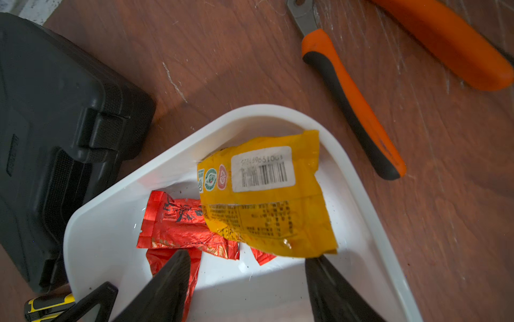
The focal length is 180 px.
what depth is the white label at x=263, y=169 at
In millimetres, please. Somewhere near 93 mm.
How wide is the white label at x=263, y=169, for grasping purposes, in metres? It's about 0.020 m across.
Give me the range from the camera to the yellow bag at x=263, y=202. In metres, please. I'd estimate 0.091 m.
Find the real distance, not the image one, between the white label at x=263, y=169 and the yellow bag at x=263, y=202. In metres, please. It comes to 0.016 m.
